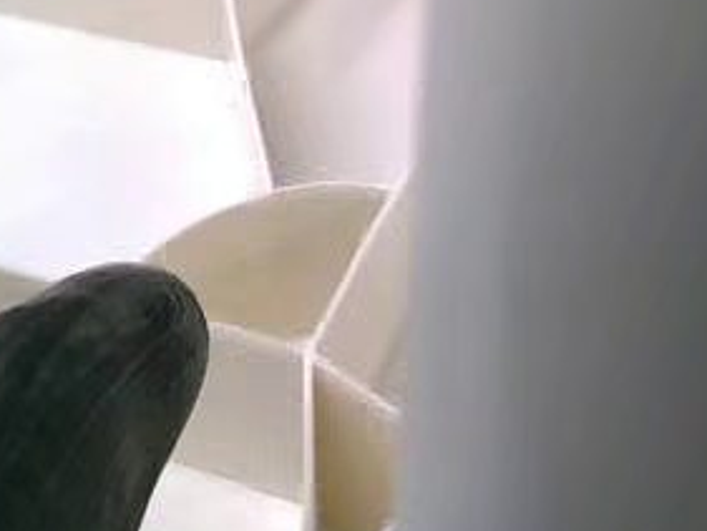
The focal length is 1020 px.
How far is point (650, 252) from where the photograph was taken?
0.172 feet

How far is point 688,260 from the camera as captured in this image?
2.05 inches

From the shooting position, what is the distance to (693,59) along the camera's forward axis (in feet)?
0.16

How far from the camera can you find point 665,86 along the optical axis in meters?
0.05

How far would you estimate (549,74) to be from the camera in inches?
2.31

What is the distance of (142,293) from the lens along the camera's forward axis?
0.290 feet

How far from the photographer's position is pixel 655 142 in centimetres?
5.2
